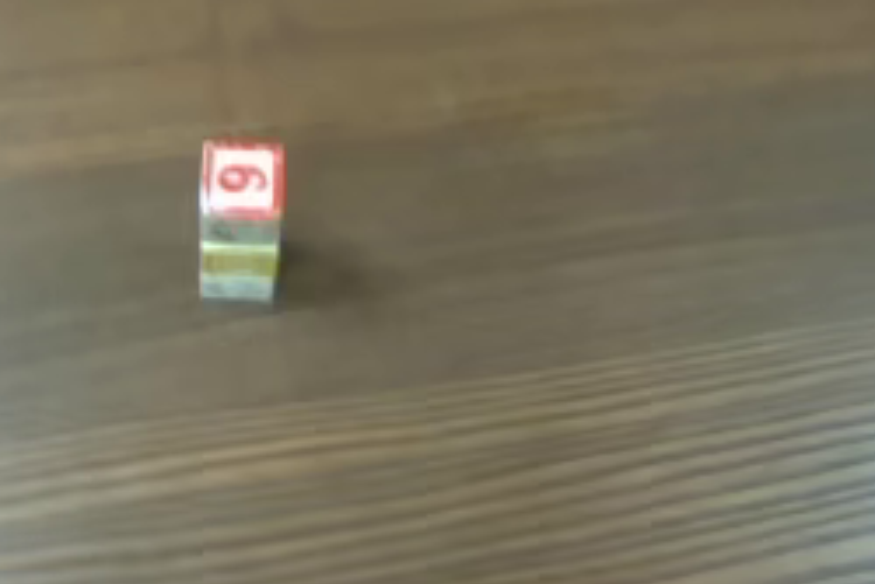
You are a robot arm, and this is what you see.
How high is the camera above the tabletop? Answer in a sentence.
The camera is 476 millimeters above the tabletop.

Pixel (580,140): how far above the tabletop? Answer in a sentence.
Measured up from the tabletop, pixel (580,140) is at 0 millimeters.

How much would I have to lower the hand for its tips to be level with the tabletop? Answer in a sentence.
To bring its tips level with the tabletop, the hand must descend 377 millimeters.

